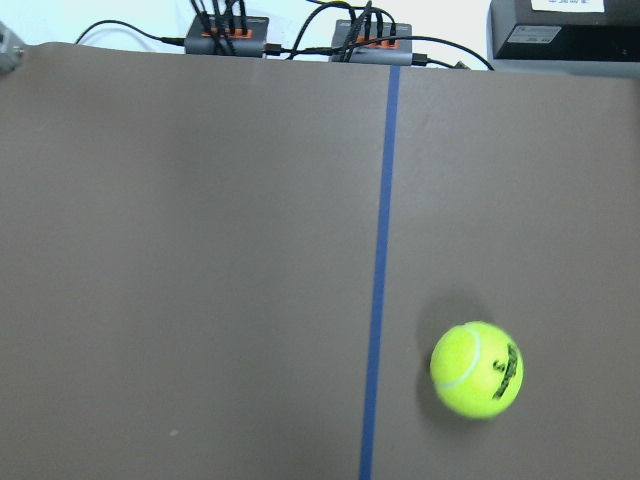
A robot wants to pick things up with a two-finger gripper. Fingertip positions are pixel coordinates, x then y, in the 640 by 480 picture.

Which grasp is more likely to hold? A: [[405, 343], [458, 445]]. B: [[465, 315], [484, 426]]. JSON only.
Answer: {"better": "B", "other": "slips"}

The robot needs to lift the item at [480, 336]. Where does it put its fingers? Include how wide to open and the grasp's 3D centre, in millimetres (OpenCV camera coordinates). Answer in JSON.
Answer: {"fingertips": [[462, 427], [485, 314]], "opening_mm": 90, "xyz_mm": [122, 105, 366]}

